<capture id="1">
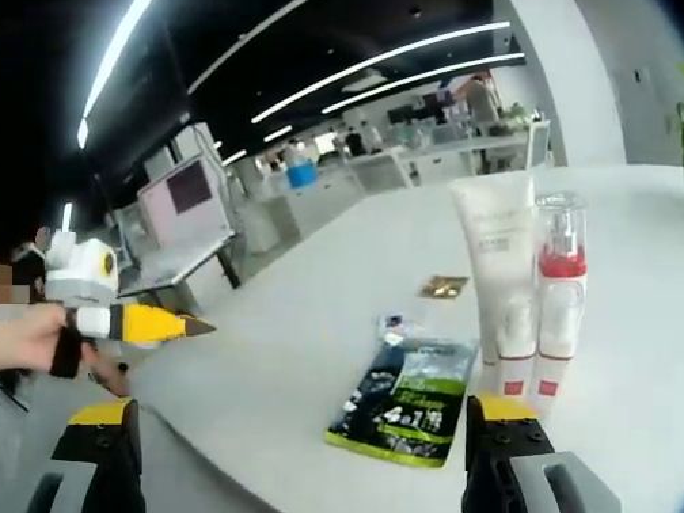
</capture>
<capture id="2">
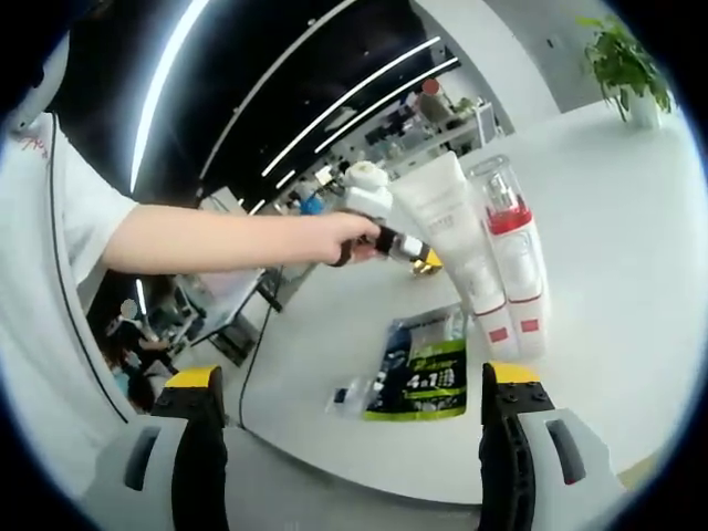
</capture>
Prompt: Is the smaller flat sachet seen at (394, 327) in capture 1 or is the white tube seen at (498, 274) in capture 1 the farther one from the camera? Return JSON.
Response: {"value": "smaller flat sachet"}

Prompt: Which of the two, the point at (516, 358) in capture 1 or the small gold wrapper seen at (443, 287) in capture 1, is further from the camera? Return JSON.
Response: {"value": "small gold wrapper seen at (443, 287) in capture 1"}

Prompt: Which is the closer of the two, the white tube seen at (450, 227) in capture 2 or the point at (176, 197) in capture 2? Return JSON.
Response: {"value": "white tube seen at (450, 227) in capture 2"}

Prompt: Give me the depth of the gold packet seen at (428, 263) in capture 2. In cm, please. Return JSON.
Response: {"value_cm": 35.2}

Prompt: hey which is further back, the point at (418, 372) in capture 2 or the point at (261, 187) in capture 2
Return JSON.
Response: {"value": "point at (261, 187) in capture 2"}

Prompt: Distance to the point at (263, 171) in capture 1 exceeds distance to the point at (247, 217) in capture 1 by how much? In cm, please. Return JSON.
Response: {"value_cm": 138.8}

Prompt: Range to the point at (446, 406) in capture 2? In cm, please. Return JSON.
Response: {"value_cm": 18.1}

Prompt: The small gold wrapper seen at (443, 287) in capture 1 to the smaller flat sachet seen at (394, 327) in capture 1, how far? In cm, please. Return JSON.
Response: {"value_cm": 11.0}

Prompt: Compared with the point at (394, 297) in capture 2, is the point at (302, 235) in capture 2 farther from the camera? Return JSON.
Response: {"value": false}

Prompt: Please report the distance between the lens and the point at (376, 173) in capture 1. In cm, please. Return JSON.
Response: {"value_cm": 218.6}

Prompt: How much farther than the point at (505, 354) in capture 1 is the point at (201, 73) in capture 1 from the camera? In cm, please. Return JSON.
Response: {"value_cm": 269.5}

